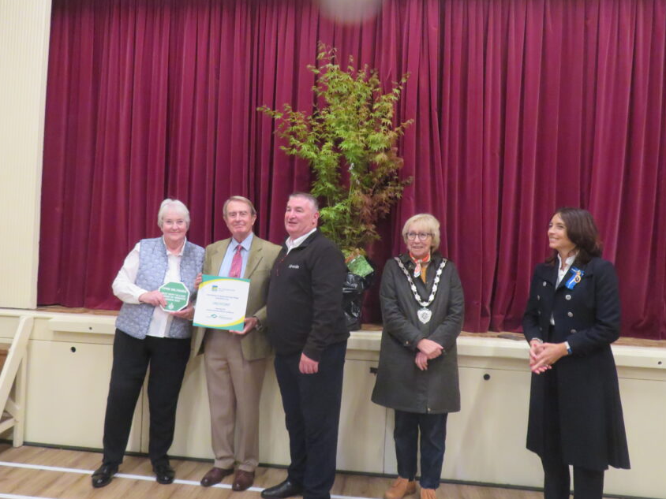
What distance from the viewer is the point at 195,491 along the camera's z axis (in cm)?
276

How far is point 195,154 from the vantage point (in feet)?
11.7

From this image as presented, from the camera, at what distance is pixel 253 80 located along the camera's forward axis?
11.7 ft

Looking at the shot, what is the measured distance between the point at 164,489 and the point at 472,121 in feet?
9.33

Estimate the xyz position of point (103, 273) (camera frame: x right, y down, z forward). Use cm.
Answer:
(-161, 17, 362)

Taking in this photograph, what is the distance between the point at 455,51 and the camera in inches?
136

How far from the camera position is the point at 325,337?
2.37m

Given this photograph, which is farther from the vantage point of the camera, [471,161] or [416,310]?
[471,161]

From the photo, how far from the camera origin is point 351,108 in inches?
121

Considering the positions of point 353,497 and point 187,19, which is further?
point 187,19

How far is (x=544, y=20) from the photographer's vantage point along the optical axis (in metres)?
3.45

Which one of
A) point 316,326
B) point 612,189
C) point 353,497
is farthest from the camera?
point 612,189

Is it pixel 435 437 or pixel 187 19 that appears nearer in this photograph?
pixel 435 437

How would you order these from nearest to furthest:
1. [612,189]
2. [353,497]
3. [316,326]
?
[316,326] < [353,497] < [612,189]

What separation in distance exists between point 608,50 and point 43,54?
3.69 meters

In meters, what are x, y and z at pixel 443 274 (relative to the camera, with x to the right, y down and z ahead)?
(0.56, 0.13, 2.68)

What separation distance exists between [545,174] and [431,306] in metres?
1.42

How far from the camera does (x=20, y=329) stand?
3.13 meters

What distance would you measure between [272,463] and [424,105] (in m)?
2.42

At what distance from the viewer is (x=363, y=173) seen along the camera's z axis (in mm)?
3143

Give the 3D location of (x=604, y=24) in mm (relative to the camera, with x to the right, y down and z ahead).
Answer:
(1714, -1422, 3371)

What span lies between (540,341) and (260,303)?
4.49 feet

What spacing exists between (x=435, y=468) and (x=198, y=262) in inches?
63.9
